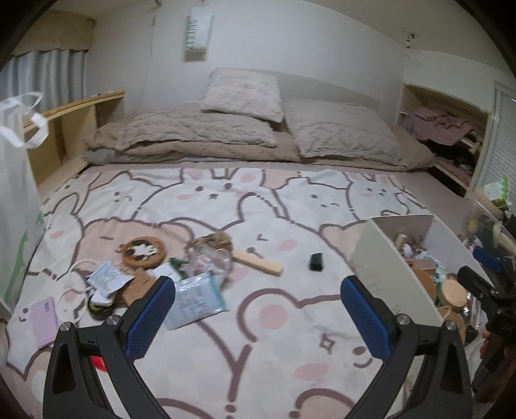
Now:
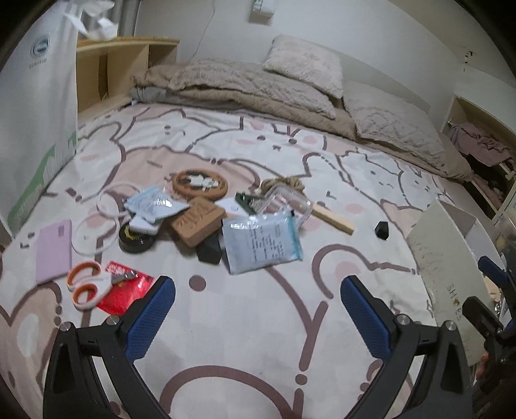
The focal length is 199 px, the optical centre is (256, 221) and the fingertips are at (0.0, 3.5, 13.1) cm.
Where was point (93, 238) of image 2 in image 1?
[71, 310]
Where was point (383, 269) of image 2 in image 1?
[314, 304]
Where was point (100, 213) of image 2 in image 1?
[72, 289]
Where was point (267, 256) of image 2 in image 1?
[195, 312]
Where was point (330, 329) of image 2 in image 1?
[254, 368]
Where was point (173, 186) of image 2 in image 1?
[122, 258]
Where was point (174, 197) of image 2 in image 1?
[123, 269]
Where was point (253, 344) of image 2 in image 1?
[189, 382]
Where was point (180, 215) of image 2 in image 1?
[127, 286]
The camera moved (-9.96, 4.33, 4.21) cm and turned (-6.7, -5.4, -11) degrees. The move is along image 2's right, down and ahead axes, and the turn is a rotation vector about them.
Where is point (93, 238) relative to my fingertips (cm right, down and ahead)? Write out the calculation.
Same point in image 1: (71, 310)
Lens distortion: too large to triangulate
Depth ~ 20.1 cm
Right of the camera ~ -21.9 cm
Down from the camera ~ 2.3 cm
Offset = (right, down, depth) - fingertips = (-21.9, 2.3, 20.1) - (0.0, 3.5, 13.1) = (-21.9, -1.2, 7.0) cm
Between the fingers? no
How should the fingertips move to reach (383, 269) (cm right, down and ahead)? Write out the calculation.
Same point in image 1: (314, 304)
Lens distortion: too large to triangulate
Depth ~ 25.8 cm
Right of the camera ~ 20.0 cm
Down from the camera ~ 7.6 cm
Offset = (right, down, depth) - fingertips = (20.0, 7.6, 25.8) - (0.0, 3.5, 13.1) = (20.0, 4.1, 12.7) cm
Between the fingers? no
